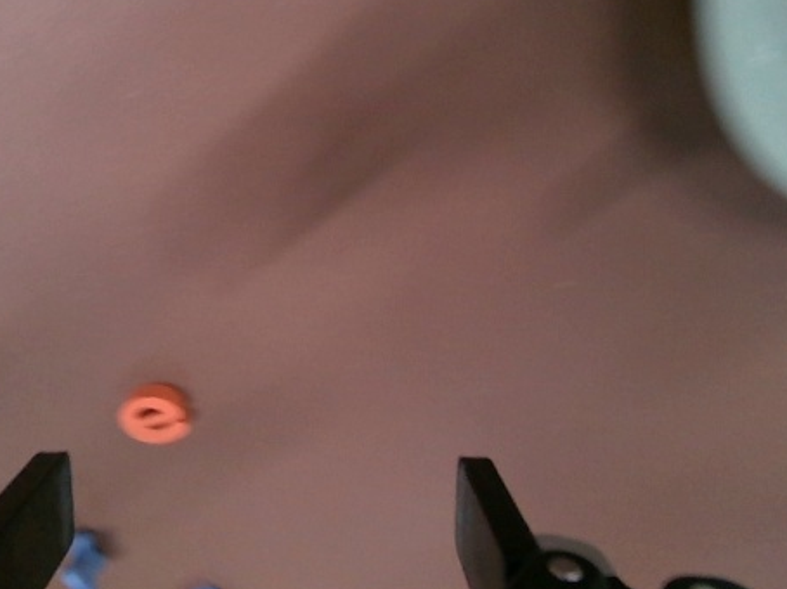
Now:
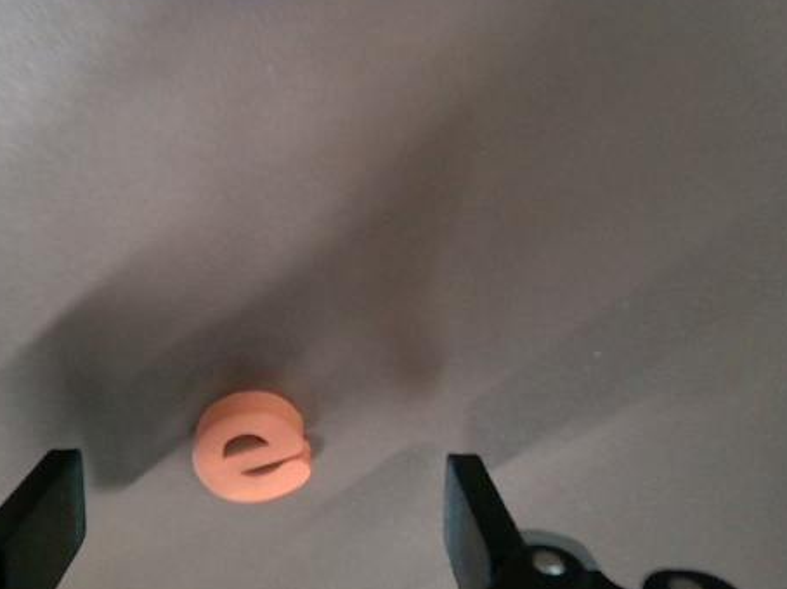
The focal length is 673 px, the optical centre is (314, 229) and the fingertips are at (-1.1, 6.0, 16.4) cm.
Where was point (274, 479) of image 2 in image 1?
[167, 431]
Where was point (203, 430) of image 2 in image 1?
[125, 403]
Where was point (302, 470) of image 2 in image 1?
[184, 427]
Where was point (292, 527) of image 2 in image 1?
[182, 457]
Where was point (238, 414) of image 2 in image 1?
[146, 397]
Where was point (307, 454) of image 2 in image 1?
[188, 419]
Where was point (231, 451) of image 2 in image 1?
[142, 416]
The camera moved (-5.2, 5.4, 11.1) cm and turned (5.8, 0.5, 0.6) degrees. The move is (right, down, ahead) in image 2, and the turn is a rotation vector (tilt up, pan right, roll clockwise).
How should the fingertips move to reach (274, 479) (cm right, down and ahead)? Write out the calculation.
In image 1: (167, 431)
Lens distortion: small
Corrected for the turn = (167, 431) rotated by (-5.8, -0.5, -0.6) degrees = (158, 510)
Shift in x = 158 - 274 = -116 px
Pixels from centre = 158 - 314 = -156 px
Depth = (focal length * move right - pixels from centre * move ahead) / shift = (673 * (-5.2) - (-156) * 11.1) / (-116) = (-3499.6 - (-1731.6)) / (-116) = -1768 / (-116) = 15.2 cm
Right of the camera = (x - centre x) * depth / focal length = (274 - 314) * 15.2 / 673 = -0.9 cm
Down from the camera = (y - centre y) * depth / focal length = (479 - 229) * 15.2 / 673 = 5.6 cm
Offset = (right, down, depth) - fingertips = (-0.9, 5.6, 15.2) - (-1.1, 6.0, 16.4) = (0.2, -0.4, -1.2) cm
If I closed now, would that point be between the fingertips? yes
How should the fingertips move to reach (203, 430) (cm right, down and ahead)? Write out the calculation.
In image 1: (125, 403)
Lens distortion: small
Corrected for the turn = (125, 403) rotated by (-5.8, -0.5, -0.6) degrees = (115, 481)
Shift in x = 115 - 203 = -88 px
Pixels from centre = 115 - 314 = -199 px
Depth = (focal length * move right - pixels from centre * move ahead) / shift = (673 * (-5.2) - (-199) * 11.1) / (-88) = (-3499.6 - (-2208.9)) / (-88) = -1290.7 / (-88) = 14.7 cm
Right of the camera = (x - centre x) * depth / focal length = (203 - 314) * 14.7 / 673 = -2.4 cm
Down from the camera = (y - centre y) * depth / focal length = (430 - 229) * 14.7 / 673 = 4.4 cm
Offset = (right, down, depth) - fingertips = (-2.4, 4.4, 14.7) - (-1.1, 6.0, 16.4) = (-1.3, -1.6, -1.7) cm
If I closed now, would that point be between the fingertips? maybe
